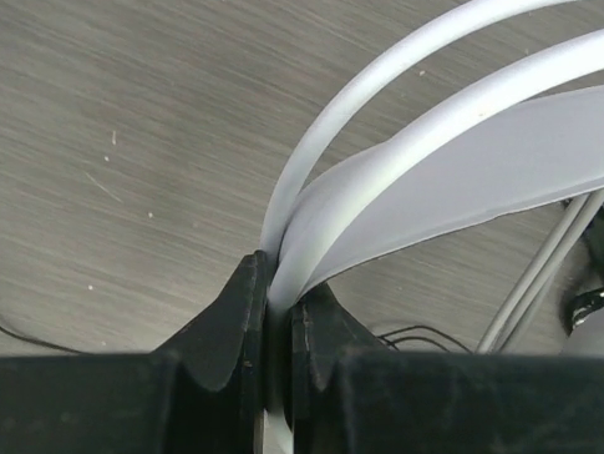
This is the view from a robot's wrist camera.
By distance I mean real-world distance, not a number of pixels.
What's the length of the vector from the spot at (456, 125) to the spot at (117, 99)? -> 380mm
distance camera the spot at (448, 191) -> 106mm
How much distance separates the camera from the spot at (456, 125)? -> 89mm
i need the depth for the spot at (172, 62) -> 427mm
